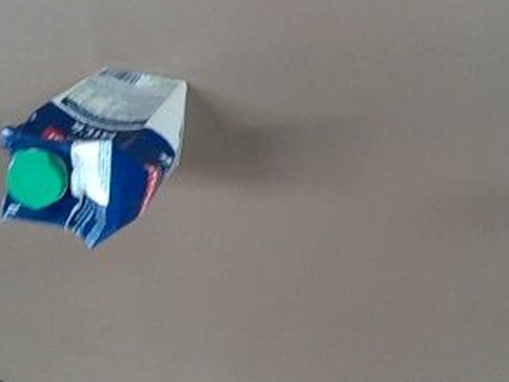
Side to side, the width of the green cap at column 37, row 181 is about 0.034 meters.
